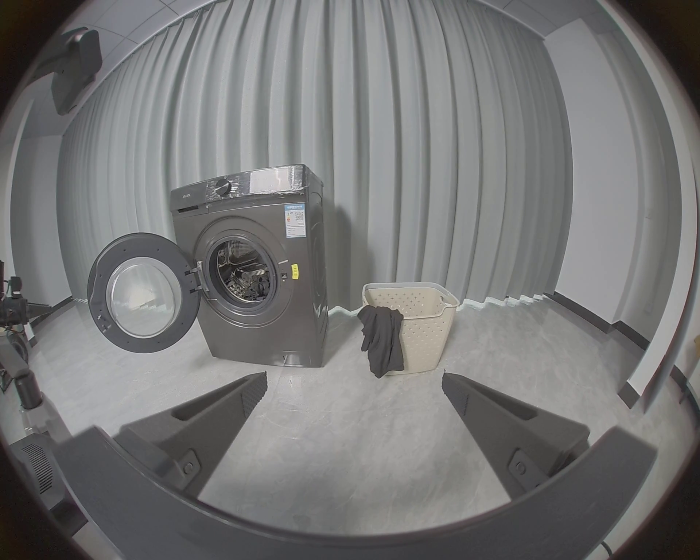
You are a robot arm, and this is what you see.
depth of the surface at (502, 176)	100.9 cm
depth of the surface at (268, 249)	64.4 cm
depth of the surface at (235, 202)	57.0 cm
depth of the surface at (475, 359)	84.2 cm
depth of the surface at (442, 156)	100.0 cm
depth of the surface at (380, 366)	65.8 cm
